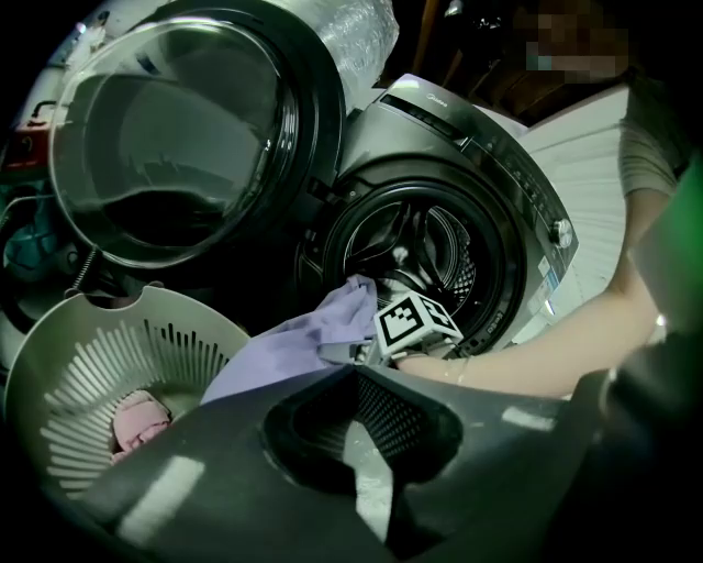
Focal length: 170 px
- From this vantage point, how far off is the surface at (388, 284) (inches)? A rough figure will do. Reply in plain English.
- The surface at (388, 284) has a depth from the camera of 31 inches.
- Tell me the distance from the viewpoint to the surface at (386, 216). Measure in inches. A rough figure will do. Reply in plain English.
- The z-distance from the camera to the surface at (386, 216) is 27 inches.
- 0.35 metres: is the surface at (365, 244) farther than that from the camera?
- Yes.
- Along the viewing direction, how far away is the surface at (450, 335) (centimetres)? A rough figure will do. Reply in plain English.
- The surface at (450, 335) is at a depth of 17 centimetres.
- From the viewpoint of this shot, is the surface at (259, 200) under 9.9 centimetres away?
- No.
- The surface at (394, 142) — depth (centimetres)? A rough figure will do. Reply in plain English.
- From the viewpoint of this photo, the surface at (394, 142) is 24 centimetres away.
